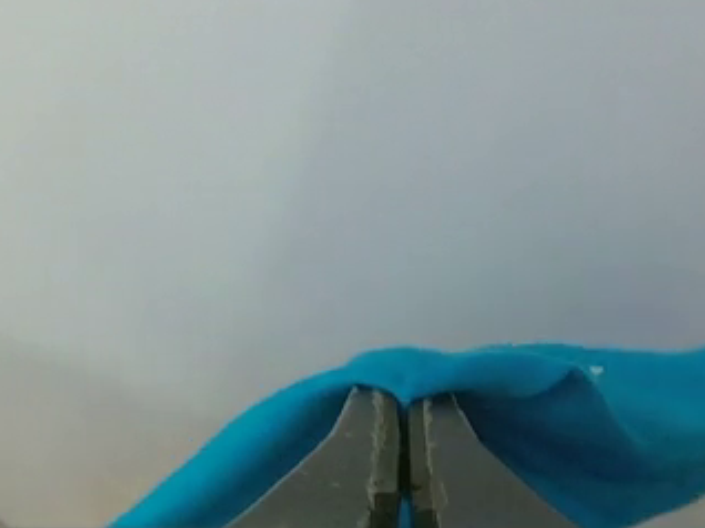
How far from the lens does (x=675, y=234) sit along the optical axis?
0.56m

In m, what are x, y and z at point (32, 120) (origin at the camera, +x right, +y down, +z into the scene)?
(-0.221, -0.099, 0.618)

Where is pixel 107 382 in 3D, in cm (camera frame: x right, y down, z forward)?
(-22.1, 10.8, 80.2)

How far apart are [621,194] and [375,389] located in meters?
0.46

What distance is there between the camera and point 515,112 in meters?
0.53

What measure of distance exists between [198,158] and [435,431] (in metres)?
0.52

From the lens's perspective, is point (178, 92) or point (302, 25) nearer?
point (302, 25)

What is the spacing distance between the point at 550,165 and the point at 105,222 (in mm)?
336

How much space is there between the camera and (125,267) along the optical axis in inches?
27.41

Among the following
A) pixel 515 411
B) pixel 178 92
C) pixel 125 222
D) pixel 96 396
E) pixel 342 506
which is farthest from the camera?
pixel 96 396

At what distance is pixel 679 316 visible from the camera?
24.04 inches

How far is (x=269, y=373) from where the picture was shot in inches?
29.36

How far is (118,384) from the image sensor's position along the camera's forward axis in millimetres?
799

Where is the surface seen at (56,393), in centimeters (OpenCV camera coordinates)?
(-27.5, 12.1, 82.9)

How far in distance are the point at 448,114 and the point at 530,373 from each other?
420mm

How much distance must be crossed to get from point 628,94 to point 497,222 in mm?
128

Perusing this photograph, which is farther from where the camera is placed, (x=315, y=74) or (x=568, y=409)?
(x=315, y=74)

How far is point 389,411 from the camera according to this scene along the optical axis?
119 mm

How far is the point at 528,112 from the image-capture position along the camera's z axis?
20.91 inches

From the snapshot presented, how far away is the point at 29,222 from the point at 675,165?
476 millimetres

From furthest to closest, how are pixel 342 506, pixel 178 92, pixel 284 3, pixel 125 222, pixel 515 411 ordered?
pixel 125 222, pixel 178 92, pixel 284 3, pixel 515 411, pixel 342 506

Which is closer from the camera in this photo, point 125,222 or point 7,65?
point 7,65

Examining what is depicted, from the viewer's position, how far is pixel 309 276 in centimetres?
66.0
